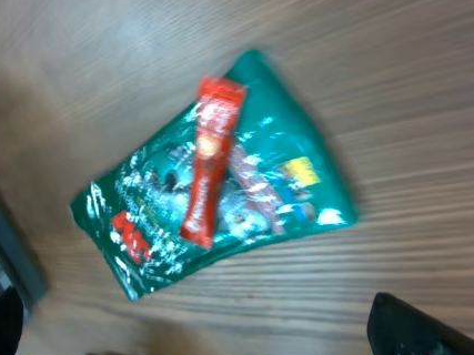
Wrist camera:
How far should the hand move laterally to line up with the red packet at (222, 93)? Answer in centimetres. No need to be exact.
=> right: 2cm
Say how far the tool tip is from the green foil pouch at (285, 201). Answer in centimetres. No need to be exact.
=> 19cm
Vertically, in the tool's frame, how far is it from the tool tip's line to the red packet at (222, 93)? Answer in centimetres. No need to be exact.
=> up: 2cm
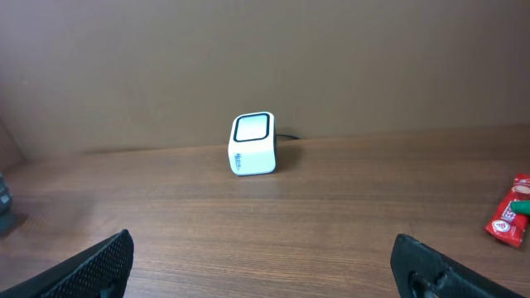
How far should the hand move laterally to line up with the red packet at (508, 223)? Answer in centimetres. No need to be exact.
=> right: 28cm
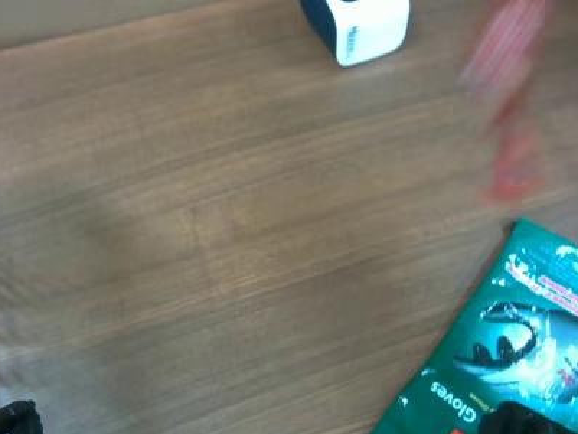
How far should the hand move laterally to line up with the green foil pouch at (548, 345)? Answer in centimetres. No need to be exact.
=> right: 22cm
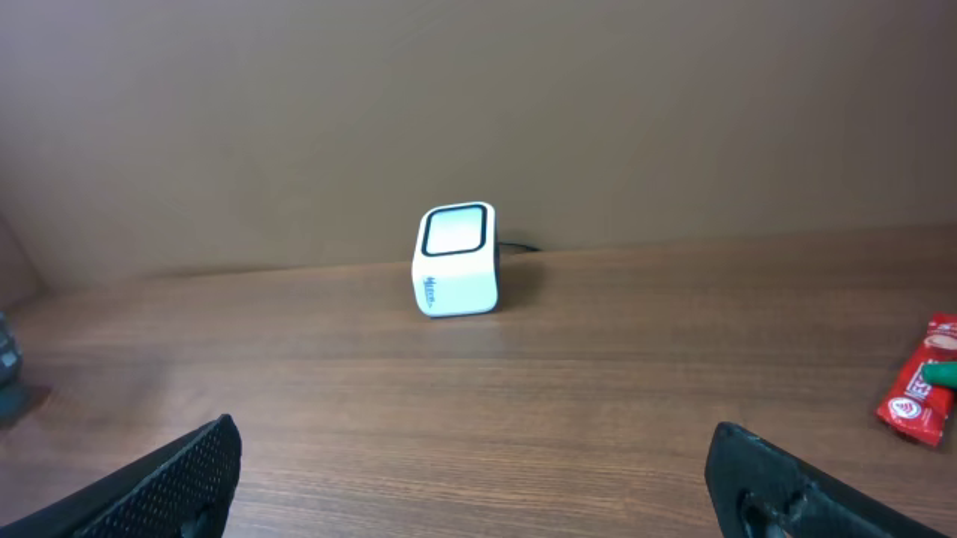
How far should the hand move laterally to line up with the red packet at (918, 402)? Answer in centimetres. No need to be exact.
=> right: 28cm
